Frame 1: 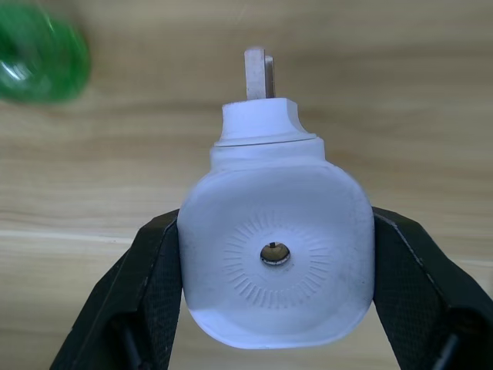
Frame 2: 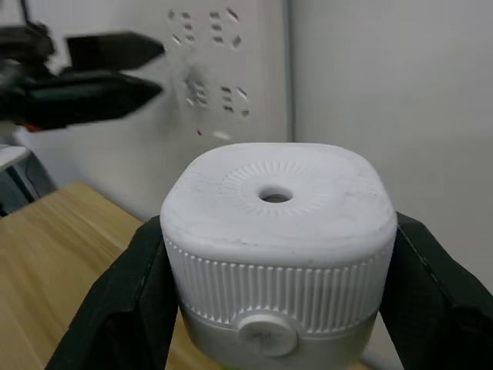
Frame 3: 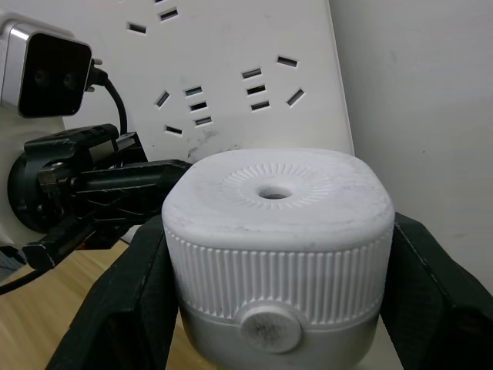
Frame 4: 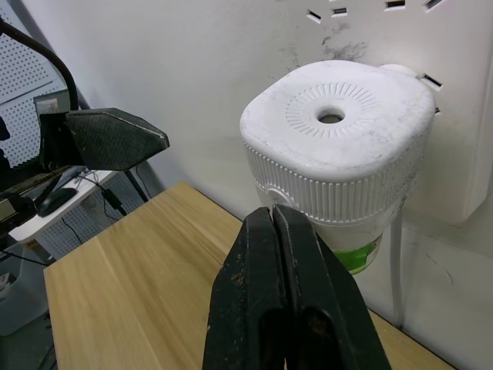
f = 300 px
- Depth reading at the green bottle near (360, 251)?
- 10.8 cm
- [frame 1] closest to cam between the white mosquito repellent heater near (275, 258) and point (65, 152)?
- the white mosquito repellent heater near (275, 258)
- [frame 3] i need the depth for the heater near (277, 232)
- 6.0 cm
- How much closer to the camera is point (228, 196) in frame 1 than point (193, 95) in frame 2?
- 15.4 cm
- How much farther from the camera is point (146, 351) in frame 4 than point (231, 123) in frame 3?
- 21.2 cm
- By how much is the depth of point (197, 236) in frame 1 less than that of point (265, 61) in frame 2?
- 9.2 cm
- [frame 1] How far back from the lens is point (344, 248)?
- 8.3 cm
